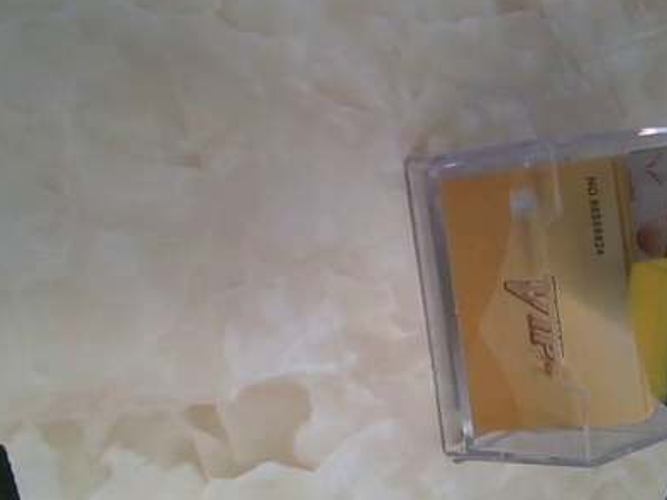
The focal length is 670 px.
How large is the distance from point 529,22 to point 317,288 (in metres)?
0.153

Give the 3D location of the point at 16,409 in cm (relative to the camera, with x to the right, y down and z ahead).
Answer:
(-7.3, 3.7, 15.4)

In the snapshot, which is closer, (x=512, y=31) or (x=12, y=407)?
(x=12, y=407)

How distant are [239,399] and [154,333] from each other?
3.1cm

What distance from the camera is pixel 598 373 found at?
212 millimetres

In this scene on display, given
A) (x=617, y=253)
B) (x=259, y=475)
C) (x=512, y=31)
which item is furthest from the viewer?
(x=512, y=31)

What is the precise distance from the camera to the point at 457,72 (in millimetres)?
246

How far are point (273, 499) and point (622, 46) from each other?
259 millimetres

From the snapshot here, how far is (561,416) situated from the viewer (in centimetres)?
21.7

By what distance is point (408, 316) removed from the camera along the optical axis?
225 mm

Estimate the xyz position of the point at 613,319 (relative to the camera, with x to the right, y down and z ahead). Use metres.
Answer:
(0.089, 0.022, 0.212)

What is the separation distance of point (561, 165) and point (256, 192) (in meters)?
0.101

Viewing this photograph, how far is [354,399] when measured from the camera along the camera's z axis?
0.210 meters

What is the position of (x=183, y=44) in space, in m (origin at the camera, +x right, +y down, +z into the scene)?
(-0.041, -0.057, 0.183)

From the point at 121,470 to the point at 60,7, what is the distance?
0.381 ft

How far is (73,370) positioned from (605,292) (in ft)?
0.523

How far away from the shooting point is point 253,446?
0.619 feet

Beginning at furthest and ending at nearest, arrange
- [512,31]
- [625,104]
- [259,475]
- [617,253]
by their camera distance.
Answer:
[625,104] → [512,31] → [617,253] → [259,475]

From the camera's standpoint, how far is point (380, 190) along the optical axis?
221 millimetres

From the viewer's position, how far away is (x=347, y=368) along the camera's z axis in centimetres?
21.0

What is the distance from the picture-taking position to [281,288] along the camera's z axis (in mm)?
197

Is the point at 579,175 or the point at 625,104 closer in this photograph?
the point at 579,175

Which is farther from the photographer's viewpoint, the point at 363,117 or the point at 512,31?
the point at 512,31
